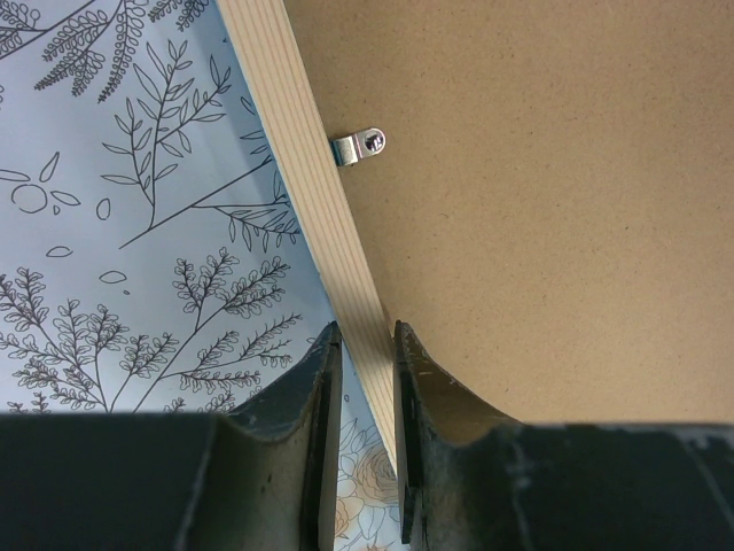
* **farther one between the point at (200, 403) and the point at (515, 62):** the point at (200, 403)
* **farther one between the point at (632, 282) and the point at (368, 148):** the point at (632, 282)
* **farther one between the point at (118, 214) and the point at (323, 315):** the point at (323, 315)
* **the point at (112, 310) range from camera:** 13.7cm
